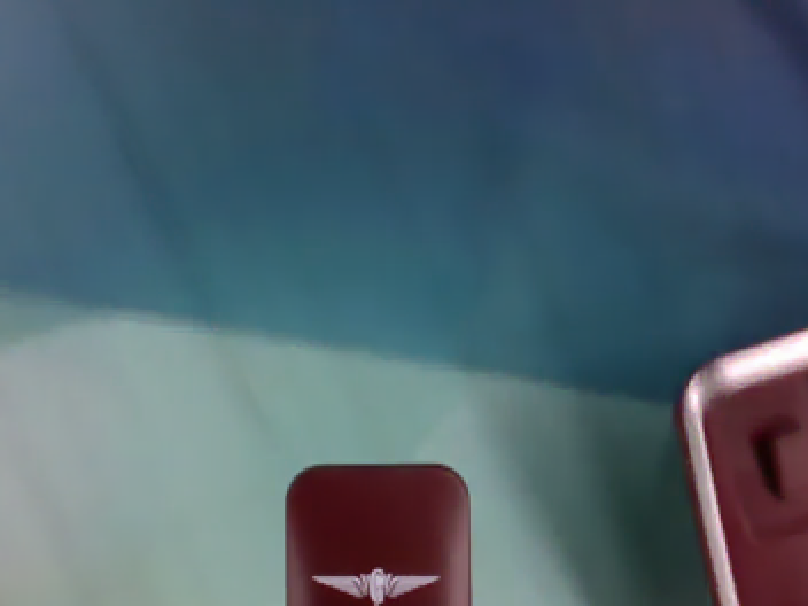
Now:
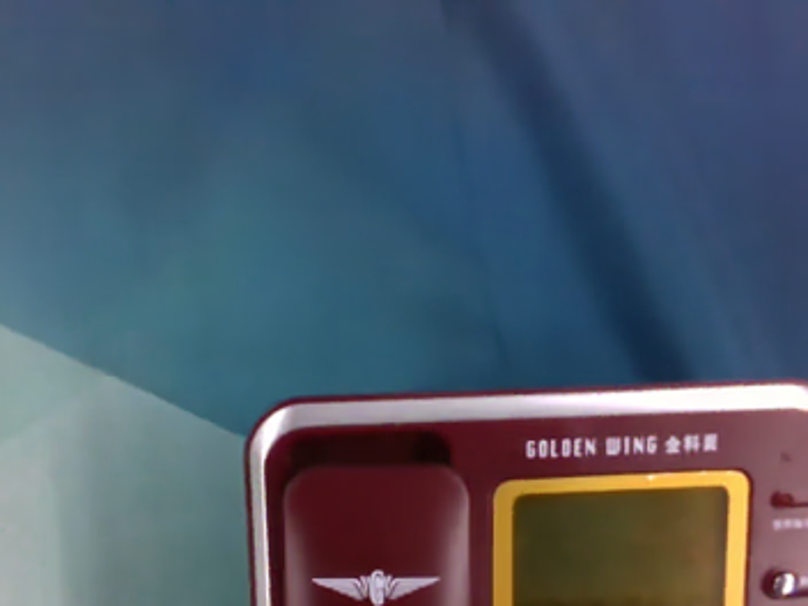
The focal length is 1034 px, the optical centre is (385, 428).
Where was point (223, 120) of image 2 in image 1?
[448, 211]
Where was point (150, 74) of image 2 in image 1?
[384, 179]
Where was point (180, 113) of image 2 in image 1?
[411, 209]
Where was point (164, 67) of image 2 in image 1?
[394, 172]
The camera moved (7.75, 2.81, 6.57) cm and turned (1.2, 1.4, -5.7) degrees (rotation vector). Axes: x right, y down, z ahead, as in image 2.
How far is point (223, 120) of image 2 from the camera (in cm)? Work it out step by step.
In image 1: (448, 211)
Lens distortion: small
Without the rotation = (448, 211) rotated by (-1.2, -1.4, 5.7) degrees = (443, 240)
Shift in x = 443 - 223 = 220 px
Pixels from centre = 443 - 385 = 58 px
Depth = (focal length * move right - pixels from centre * move ahead) / shift = (1034 * 7.75 - 58 * 6.57) / 220 = (8013.5 - 381.06) / 220 = 7632.44 / 220 = 34.7 cm
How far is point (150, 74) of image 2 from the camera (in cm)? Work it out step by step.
In image 1: (384, 179)
Lens distortion: small
Without the rotation = (384, 179) rotated by (-1.2, -1.4, 5.7) degrees = (382, 202)
Shift in x = 382 - 150 = 232 px
Pixels from centre = 382 - 385 = -3 px
Depth = (focal length * move right - pixels from centre * move ahead) / shift = (1034 * 7.75 - (-3) * 6.57) / 232 = (8013.5 - (-19.71)) / 232 = 8033.21 / 232 = 34.6 cm
